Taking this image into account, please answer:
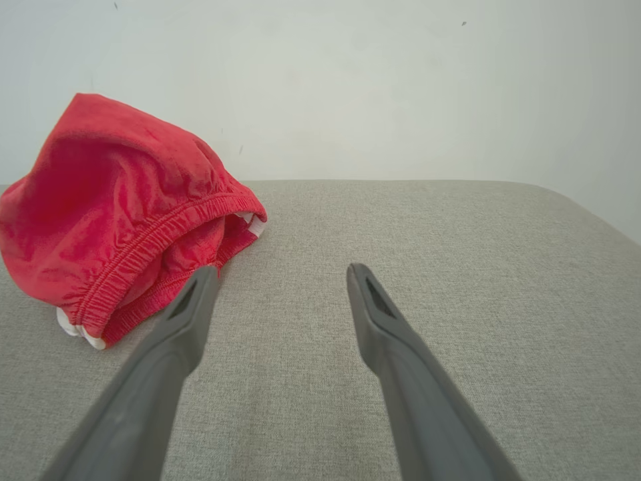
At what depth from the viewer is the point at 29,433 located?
158mm

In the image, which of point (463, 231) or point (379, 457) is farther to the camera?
point (463, 231)

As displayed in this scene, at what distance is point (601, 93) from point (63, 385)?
85.0 centimetres

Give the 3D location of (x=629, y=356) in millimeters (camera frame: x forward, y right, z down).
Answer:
(215, 205, 77)

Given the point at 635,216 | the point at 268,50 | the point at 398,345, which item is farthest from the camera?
the point at 635,216

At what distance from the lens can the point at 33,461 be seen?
14.6cm

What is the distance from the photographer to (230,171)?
2.159 feet

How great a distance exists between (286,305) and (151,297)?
9.7cm

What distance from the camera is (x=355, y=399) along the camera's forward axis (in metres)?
0.184

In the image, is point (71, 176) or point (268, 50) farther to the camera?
point (268, 50)

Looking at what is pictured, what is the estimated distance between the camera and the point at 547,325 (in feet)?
0.771

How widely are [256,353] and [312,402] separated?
0.049 meters

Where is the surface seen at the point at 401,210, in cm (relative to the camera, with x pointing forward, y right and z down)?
(38.1, 9.2, -3.3)

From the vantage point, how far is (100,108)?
0.181 metres

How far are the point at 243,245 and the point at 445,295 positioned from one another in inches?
7.05

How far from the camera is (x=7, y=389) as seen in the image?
177 mm

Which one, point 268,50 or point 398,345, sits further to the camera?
point 268,50

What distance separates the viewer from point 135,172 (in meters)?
0.192

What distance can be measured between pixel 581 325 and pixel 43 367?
377mm

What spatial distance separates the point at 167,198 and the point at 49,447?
0.529 ft

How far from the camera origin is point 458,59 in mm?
575

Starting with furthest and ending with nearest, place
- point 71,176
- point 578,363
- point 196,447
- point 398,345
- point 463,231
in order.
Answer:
point 463,231
point 578,363
point 71,176
point 196,447
point 398,345

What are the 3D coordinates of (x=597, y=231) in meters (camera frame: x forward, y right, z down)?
(0.375, 0.307, -0.010)
